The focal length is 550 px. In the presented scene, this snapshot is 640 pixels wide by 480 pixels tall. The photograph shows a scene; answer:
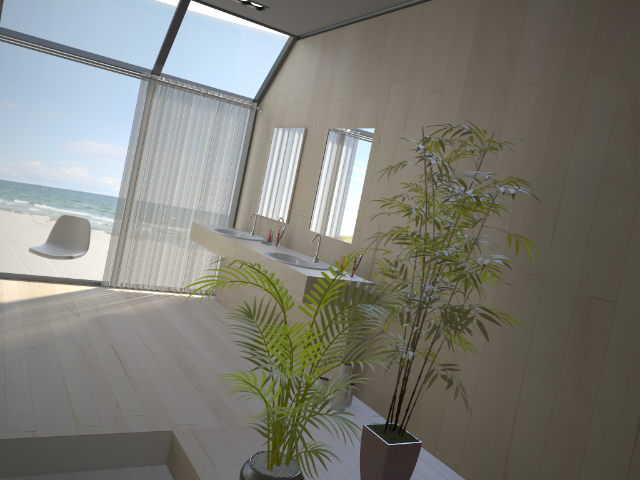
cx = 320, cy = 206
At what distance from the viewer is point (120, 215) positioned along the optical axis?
17.3ft

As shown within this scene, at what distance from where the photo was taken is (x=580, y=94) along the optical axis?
2.64 meters

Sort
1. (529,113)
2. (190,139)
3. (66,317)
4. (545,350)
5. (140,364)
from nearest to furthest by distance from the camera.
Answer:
(545,350), (529,113), (140,364), (66,317), (190,139)

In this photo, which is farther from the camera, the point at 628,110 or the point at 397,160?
the point at 397,160

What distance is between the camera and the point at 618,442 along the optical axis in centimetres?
224

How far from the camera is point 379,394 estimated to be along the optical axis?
11.6 feet

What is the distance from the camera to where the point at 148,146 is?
209 inches

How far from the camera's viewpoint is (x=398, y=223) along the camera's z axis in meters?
3.64

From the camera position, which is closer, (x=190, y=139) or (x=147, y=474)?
(x=147, y=474)

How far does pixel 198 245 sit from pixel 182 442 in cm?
322

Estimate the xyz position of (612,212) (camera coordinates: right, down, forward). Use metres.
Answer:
(1.28, 0.03, 2.41)

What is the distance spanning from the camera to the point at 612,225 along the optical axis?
2407 millimetres

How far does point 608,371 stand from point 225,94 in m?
4.49

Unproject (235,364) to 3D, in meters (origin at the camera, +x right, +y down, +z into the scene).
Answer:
(-0.60, 1.11, 3.90)

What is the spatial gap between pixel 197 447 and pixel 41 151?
13.5 metres

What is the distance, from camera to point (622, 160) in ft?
7.91

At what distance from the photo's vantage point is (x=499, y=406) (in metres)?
2.75

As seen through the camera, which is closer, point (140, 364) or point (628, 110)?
point (628, 110)

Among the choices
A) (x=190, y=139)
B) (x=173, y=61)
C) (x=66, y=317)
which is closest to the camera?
(x=66, y=317)

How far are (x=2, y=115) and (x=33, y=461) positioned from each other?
13392mm

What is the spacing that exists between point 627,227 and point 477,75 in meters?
1.29

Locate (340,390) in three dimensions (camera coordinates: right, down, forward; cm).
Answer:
(13, 114, 342)

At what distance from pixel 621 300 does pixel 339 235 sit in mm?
2209
